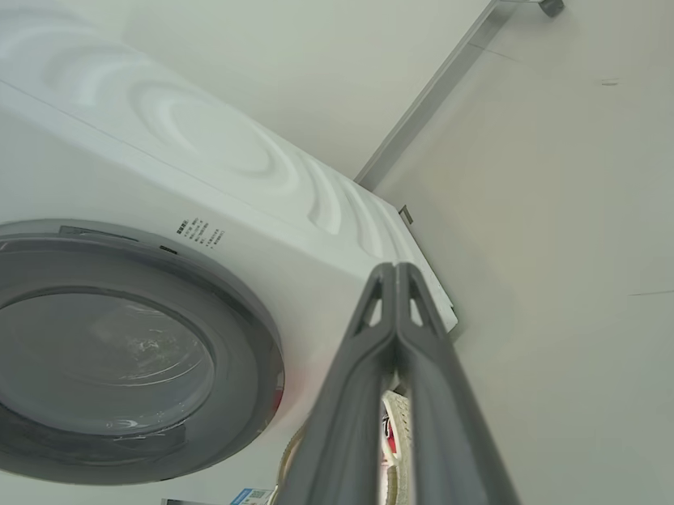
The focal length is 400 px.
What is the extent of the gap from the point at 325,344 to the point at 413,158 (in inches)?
27.05

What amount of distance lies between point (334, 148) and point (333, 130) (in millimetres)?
49

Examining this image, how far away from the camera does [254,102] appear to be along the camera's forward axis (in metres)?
1.031

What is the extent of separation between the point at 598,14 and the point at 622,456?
78.8 cm

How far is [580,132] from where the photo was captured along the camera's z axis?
2.085ft

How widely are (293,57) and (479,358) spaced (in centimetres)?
81.5

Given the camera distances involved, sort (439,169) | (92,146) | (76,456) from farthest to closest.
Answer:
(439,169) > (76,456) > (92,146)

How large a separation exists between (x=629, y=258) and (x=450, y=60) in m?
0.763

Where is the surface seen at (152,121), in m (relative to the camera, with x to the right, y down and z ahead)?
(-0.250, -0.178, 0.572)

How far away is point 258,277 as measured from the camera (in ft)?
1.777

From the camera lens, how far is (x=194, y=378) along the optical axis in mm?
662

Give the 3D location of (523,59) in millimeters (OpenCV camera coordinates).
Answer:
(420, -438, 865)

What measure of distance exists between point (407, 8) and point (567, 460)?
3.252 feet

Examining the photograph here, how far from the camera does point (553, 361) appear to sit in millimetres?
502

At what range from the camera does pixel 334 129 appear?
108.8 cm

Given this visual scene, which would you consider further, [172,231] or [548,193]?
[548,193]

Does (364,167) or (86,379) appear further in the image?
(364,167)

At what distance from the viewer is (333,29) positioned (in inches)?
37.99

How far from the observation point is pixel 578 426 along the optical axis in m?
0.437

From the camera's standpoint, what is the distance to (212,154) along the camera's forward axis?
2.009 feet

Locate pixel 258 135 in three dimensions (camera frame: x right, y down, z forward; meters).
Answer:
(-0.161, -0.240, 0.846)

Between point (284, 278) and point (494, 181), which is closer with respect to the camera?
point (284, 278)

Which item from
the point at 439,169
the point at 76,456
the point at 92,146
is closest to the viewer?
the point at 92,146
